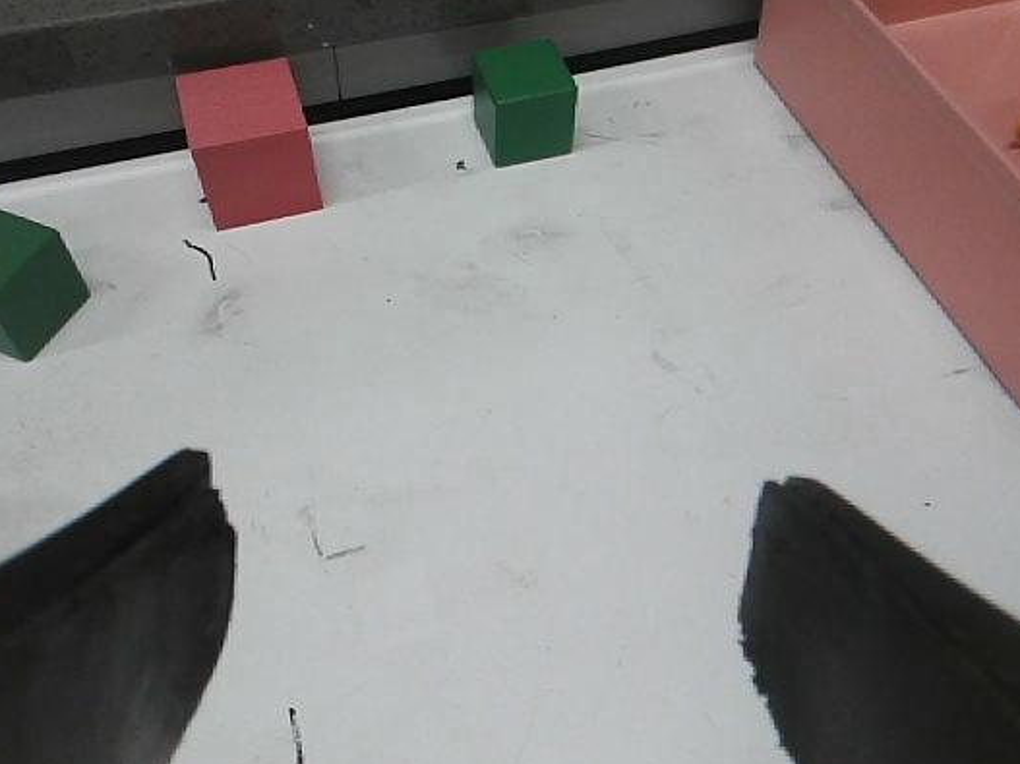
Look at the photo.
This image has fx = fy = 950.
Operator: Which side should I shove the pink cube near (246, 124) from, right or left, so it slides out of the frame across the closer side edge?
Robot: right
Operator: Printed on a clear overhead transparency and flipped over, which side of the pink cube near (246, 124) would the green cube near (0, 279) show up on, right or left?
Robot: right
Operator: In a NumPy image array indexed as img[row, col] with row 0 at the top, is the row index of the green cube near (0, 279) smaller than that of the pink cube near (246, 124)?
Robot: no
